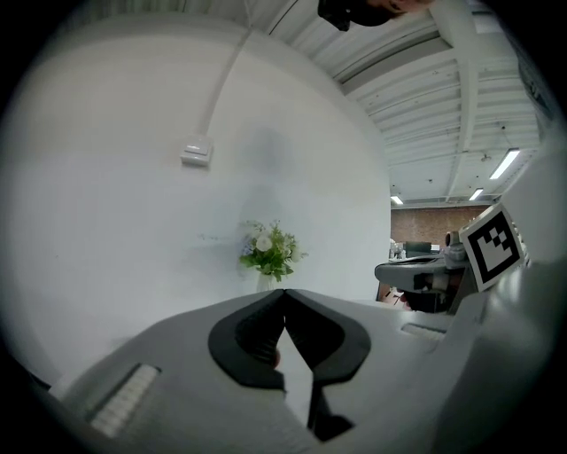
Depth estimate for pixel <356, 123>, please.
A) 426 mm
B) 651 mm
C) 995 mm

C)

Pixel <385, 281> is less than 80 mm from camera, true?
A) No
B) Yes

A)

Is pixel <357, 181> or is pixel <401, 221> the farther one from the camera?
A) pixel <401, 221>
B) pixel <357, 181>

A)

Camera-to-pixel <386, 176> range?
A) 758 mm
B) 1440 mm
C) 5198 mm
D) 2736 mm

B)

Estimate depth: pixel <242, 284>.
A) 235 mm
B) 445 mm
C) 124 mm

B)

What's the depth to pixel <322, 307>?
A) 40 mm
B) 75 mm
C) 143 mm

B)

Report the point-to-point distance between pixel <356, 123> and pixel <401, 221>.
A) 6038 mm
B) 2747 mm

A)

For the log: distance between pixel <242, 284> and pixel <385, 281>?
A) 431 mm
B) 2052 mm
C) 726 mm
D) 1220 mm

A)

